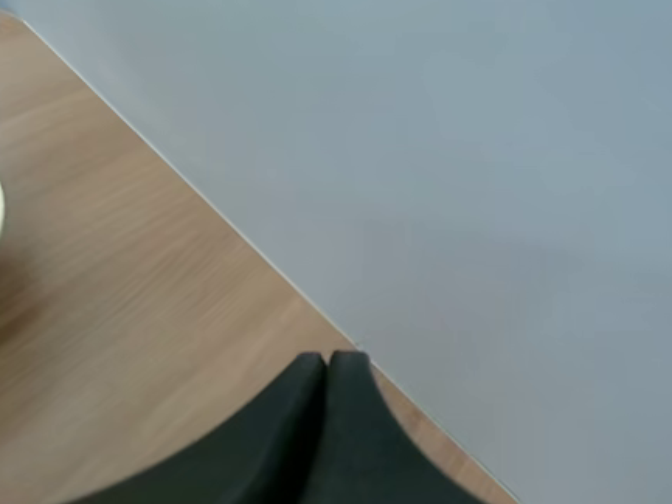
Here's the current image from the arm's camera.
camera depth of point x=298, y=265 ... 19 inches
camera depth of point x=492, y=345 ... 14 inches
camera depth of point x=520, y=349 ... 13 inches
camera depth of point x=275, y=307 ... 19 inches
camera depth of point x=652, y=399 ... 11 inches
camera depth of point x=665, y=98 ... 8 inches
